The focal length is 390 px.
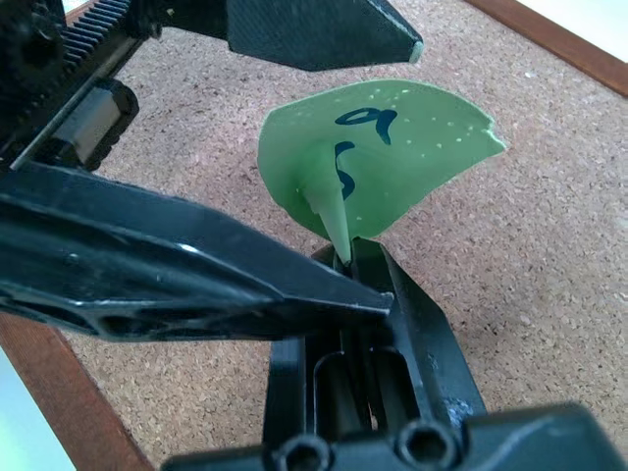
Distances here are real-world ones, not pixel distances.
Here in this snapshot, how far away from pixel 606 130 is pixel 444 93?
15.4 centimetres

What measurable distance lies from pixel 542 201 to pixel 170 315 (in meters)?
0.171

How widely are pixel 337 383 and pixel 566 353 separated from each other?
0.413ft

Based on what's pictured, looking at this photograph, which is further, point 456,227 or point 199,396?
point 456,227

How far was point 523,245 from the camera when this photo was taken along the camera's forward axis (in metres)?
0.164

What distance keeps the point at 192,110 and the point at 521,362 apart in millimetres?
186

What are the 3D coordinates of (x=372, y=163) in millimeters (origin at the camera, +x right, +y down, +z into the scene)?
(16, -19, 102)

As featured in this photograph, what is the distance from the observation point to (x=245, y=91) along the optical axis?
0.199m

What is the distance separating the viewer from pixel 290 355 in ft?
0.225

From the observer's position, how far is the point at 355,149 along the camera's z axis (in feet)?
0.324

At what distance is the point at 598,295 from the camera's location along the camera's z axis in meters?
0.155

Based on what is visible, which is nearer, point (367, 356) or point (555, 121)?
point (367, 356)

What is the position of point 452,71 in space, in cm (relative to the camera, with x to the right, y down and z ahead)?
(7.6, -8.8, 20.4)

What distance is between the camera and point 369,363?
0.214 feet

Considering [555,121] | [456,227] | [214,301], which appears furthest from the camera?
[555,121]

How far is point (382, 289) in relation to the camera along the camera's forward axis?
3.03 inches

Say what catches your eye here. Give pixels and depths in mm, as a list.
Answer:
- green note (378, 147): 99 mm

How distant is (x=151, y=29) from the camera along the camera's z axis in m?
0.105
